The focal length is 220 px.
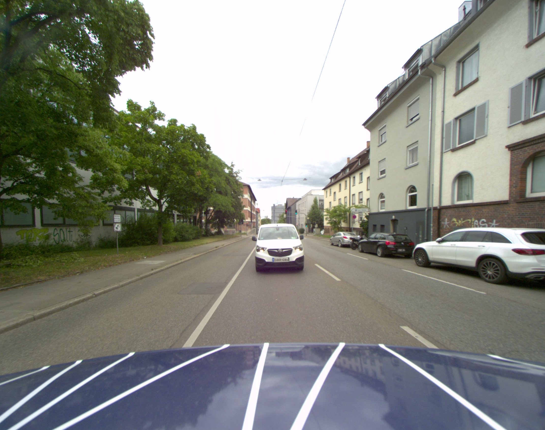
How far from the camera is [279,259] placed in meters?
8.30

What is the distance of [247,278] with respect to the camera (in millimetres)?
7556

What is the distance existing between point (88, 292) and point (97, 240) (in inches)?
507

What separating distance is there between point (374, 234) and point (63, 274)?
2297 centimetres

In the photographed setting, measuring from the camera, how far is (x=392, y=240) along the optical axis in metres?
13.2

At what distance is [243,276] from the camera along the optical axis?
7945 mm

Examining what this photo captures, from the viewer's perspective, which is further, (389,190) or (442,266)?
(389,190)

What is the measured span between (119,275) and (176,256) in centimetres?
527

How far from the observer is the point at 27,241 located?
11054 millimetres

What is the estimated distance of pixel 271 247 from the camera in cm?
772

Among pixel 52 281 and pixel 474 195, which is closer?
pixel 52 281

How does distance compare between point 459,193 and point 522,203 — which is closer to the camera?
point 522,203

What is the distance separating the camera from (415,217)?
16.3 meters

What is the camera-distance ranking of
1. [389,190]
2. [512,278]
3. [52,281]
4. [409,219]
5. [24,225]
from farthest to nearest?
[389,190] > [409,219] > [24,225] > [52,281] > [512,278]

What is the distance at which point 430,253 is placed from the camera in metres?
8.88

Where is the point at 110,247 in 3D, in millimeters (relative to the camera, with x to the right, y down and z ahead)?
(-11912, 2395, 15917)

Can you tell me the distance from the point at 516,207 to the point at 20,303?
55.3 ft

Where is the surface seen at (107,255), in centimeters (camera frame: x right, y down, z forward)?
(-881, 216, 1153)

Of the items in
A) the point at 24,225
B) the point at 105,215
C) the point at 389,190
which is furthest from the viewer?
the point at 389,190

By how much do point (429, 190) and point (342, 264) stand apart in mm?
9167

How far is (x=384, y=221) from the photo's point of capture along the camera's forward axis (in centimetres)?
2062

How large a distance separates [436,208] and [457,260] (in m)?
7.86

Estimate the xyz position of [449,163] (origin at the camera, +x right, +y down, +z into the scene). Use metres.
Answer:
(10.22, -2.94, 13.56)
